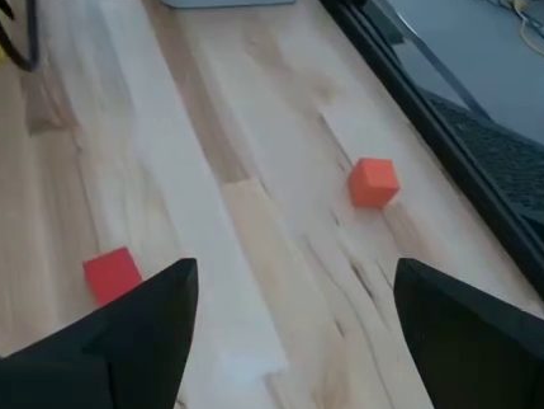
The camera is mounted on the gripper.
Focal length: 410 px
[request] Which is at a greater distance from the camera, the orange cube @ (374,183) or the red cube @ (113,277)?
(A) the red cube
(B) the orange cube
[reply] B
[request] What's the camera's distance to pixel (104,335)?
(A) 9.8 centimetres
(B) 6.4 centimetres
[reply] B
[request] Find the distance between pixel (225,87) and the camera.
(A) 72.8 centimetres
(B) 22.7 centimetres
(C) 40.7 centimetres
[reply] C
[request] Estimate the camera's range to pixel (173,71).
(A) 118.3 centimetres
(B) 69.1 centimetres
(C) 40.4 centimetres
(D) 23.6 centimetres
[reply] C
